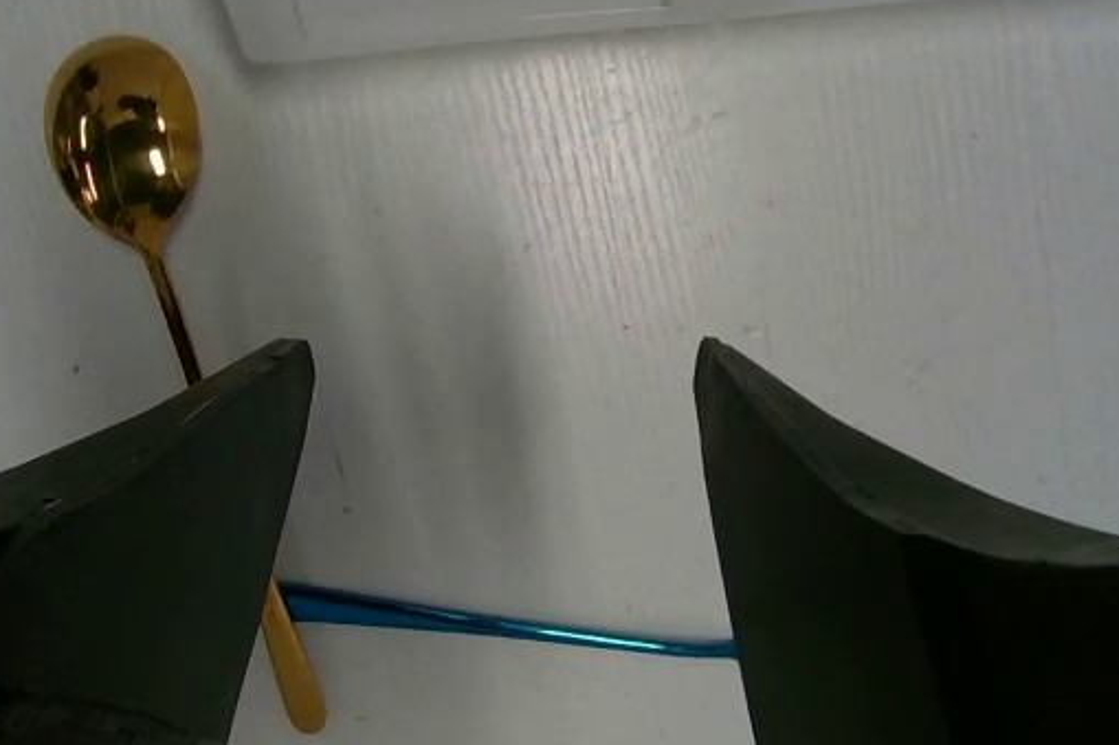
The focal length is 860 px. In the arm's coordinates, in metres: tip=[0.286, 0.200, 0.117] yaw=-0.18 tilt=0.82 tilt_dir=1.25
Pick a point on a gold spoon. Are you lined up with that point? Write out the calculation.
Gold spoon: at (119, 115)
Spot straight below the gripper: (464, 296)
Gap right in the picture ≈ -0.090 m
Gap up in the picture ≈ 0.050 m
Picture right, in the arm's axes = (cos(yaw), sin(yaw)) = (cos(-0.18), sin(-0.18)) = (0.984, -0.179)
Picture up, in the arm's axes = (-sin(yaw), cos(yaw)) = (0.179, 0.984)
Move = gap right * picture right + gap up * picture up = -0.090 * (0.984, -0.179) + 0.050 * (0.179, 0.984) = (-0.080, 0.065) m
Goal = tip + move = (0.286, 0.200) + (-0.080, 0.065) = (0.206, 0.265) m
Length of the move = sqrt((-0.080)^2 + 0.065^2) = 0.103 m
Lined up (within 0.02 m)? 0.103 >= 0.02, so no
